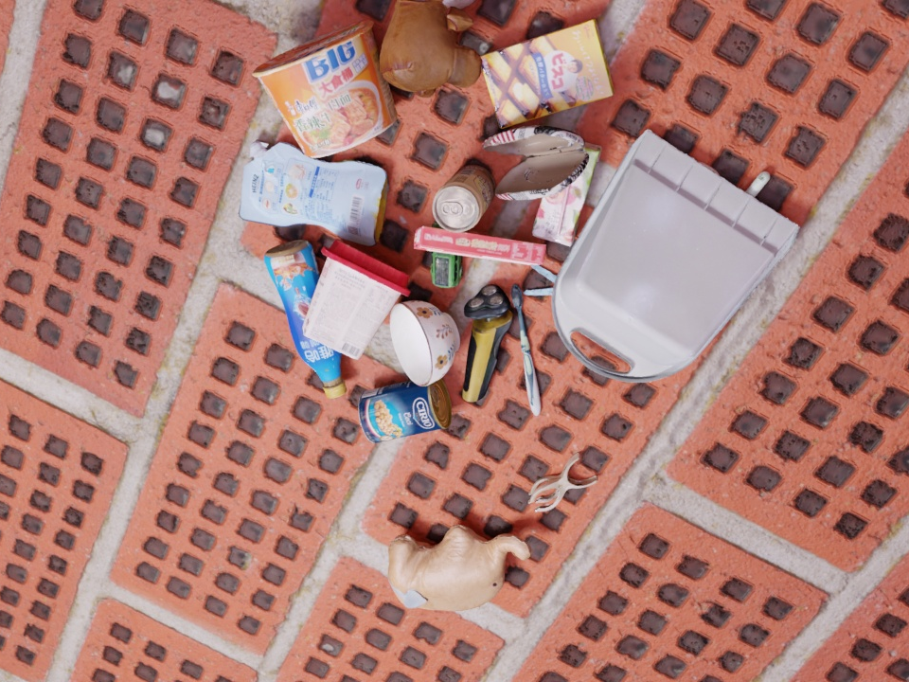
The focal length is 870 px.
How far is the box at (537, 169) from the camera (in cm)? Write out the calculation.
Opposite edges: (482, 146), (585, 146)
Real span ≈ 11.8 cm
Span in pixels = 585 − 482 = 103 px
Distance from the camera = focal length × real span ÷ span in pixels = 870 × 11.8 ÷ 103 = 99.7 cm
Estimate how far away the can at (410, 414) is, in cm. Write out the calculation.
Opposite edges: (359, 417), (450, 400)
Real span ≈ 12.7 cm
Span in pixels = √((450 − 359)² + (417 − 400)²) = 93 px
Distance from the camera = focal length × real span ÷ span in pixels = 870 × 12.7 ÷ 93 = 118.8 cm
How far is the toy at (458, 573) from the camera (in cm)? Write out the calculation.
Opposite edges: (388, 555), (530, 555)
Real span ≈ 20.9 cm
Span in pixels = 530 − 388 = 142 px
Distance from the camera = focal length × real span ÷ span in pixels = 870 × 20.9 ÷ 142 = 128.0 cm
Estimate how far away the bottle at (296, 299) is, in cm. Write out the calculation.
Opposite edges: (284, 243), (336, 397)
Real span ≈ 21.9 cm
Span in pixels = √((336 − 284)² + (397 − 243)²) = 163 px
Distance from the camera = focal length × real span ÷ span in pixels = 870 × 21.9 ÷ 163 = 116.9 cm
